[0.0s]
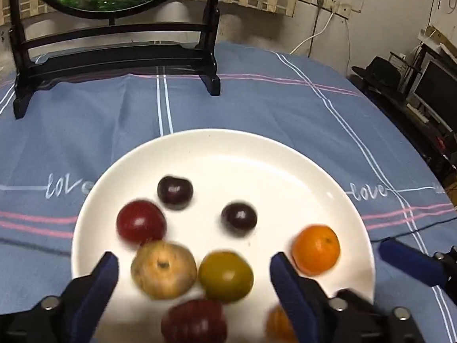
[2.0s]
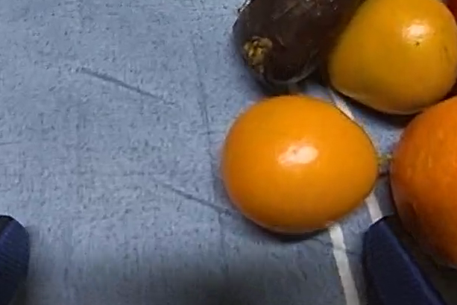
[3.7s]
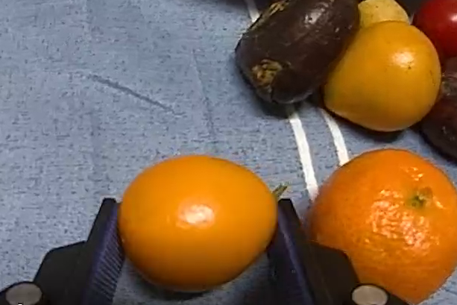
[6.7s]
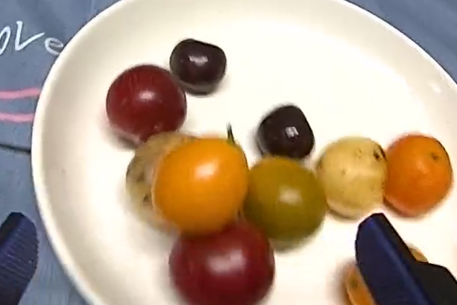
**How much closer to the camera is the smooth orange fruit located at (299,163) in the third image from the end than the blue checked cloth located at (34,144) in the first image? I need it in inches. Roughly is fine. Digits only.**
7

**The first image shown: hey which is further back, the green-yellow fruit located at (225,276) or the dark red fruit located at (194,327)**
green-yellow fruit

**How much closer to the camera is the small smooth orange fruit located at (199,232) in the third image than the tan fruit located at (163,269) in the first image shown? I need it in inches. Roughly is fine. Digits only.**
2

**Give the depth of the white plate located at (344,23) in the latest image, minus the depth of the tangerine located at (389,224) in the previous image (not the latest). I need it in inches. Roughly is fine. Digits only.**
8

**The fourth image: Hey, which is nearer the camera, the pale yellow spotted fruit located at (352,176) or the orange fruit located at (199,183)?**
orange fruit

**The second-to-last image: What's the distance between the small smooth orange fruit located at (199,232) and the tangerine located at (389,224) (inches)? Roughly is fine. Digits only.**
2

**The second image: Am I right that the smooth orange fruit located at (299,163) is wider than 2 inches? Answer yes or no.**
no

